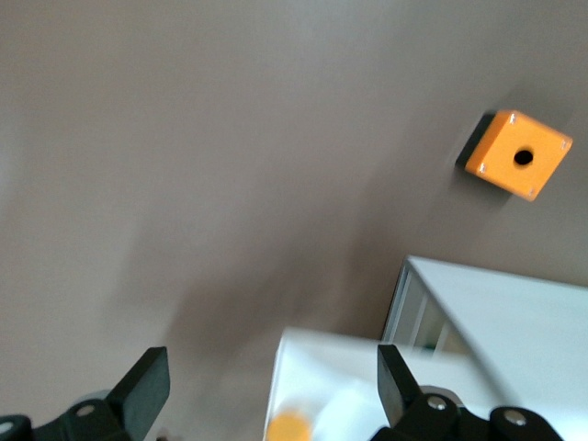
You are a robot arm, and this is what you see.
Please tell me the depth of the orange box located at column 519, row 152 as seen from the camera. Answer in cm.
39.3 centimetres

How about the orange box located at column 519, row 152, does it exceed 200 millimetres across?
No

